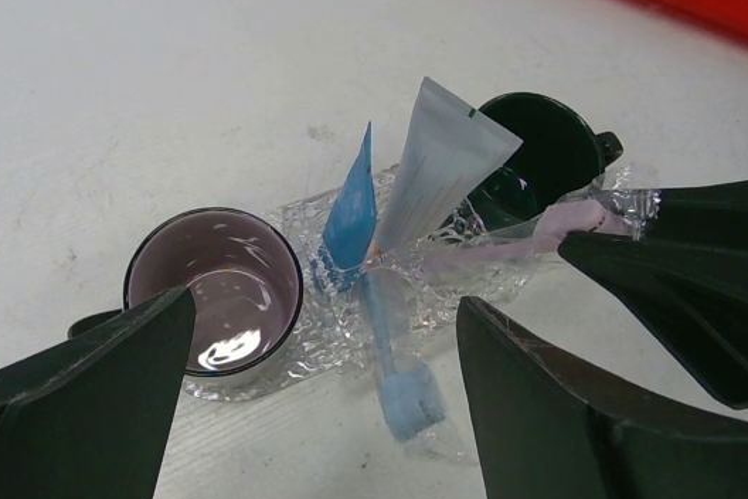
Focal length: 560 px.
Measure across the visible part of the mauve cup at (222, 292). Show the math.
True span ≈ 9.0 cm
Edge pixels: (158, 227), (280, 352)
Apparent span = √((280 − 158)² + (352 − 227)²) = 175 px
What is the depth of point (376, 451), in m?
0.349
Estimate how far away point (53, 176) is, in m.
0.386
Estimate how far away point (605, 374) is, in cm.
9.2
